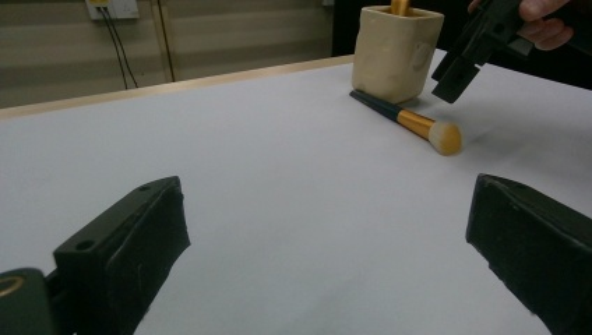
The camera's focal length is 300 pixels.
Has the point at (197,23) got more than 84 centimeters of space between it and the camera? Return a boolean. True
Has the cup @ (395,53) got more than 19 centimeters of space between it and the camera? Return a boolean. True
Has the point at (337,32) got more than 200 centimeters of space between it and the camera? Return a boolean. False
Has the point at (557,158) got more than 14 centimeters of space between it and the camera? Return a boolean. True
